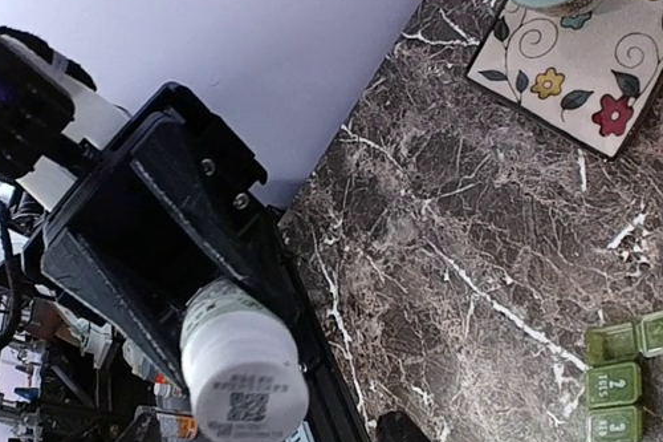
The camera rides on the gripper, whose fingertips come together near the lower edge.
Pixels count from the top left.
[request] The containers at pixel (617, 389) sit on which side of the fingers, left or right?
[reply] Right
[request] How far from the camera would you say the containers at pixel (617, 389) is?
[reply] 22.4 centimeters
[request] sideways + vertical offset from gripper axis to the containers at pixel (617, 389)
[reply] 23.0 centimeters right, then 12.0 centimeters down
